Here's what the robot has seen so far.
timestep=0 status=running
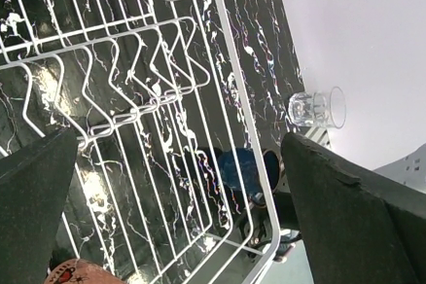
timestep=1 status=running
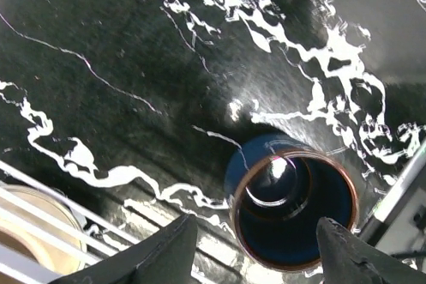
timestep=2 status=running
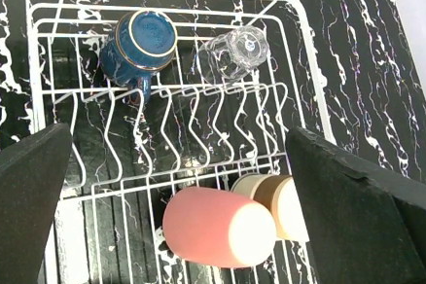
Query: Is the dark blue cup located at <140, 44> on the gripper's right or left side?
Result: left
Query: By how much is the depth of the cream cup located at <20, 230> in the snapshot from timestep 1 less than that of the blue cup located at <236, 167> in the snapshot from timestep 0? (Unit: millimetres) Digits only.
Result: 407
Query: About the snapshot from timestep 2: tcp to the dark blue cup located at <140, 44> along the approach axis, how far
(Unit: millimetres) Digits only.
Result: 176
